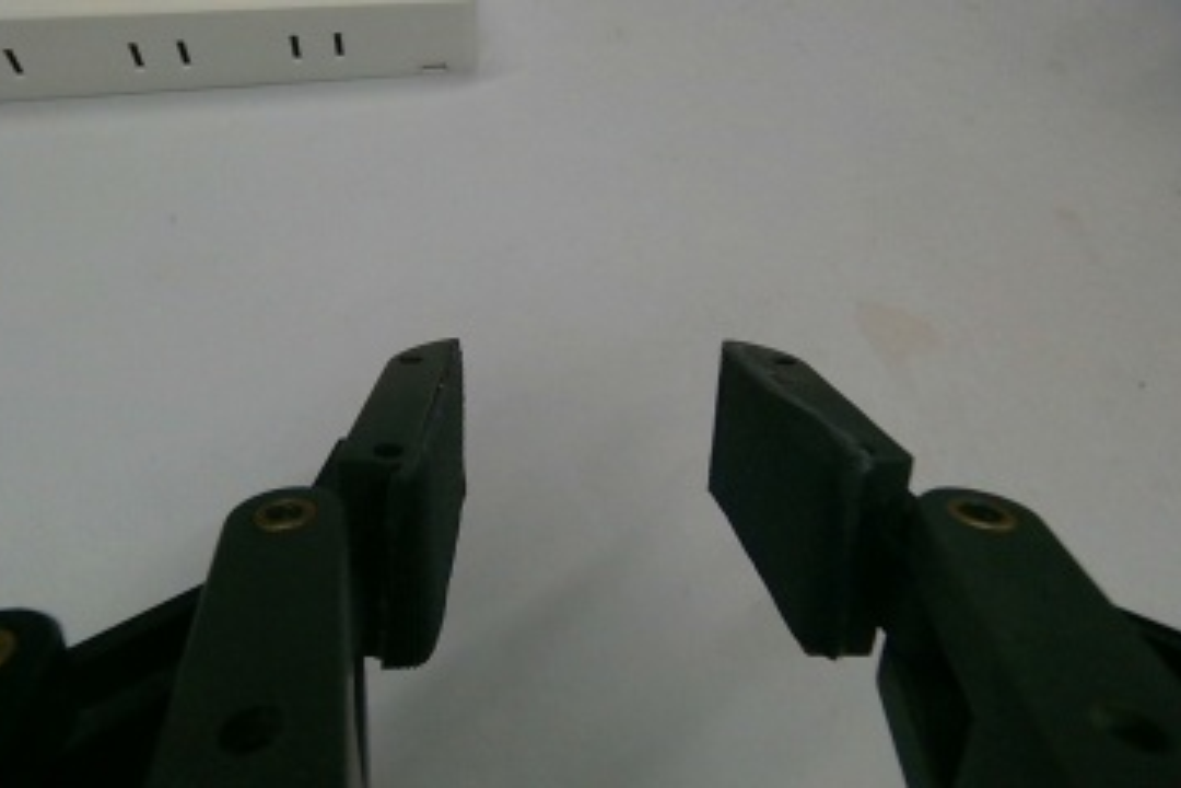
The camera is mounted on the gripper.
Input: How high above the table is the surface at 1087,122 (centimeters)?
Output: around 0.0 cm
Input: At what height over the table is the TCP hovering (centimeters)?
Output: around 4.6 cm
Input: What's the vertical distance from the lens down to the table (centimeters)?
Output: around 14.0 cm
